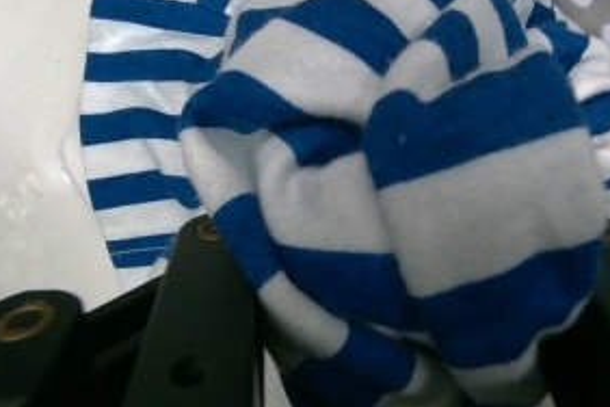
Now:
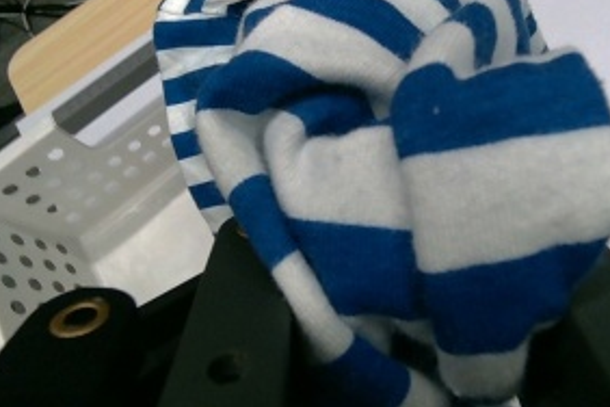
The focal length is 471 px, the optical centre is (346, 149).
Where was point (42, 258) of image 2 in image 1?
out of view
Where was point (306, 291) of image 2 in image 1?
moved
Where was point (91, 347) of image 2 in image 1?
on the gripper
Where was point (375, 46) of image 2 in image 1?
moved
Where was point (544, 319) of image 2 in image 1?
on the gripper
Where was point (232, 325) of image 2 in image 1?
on the gripper
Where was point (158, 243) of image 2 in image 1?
out of view
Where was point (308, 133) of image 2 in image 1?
moved
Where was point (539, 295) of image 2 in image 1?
on the gripper
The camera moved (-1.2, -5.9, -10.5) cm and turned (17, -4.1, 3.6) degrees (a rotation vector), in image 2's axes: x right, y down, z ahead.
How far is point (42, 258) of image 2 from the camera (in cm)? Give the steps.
In image 1: out of view, so can't triangulate
Depth ≈ 26.2 cm
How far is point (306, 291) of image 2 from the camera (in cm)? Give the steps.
In image 1: it moved, so can't triangulate
Depth ≈ 6.6 cm
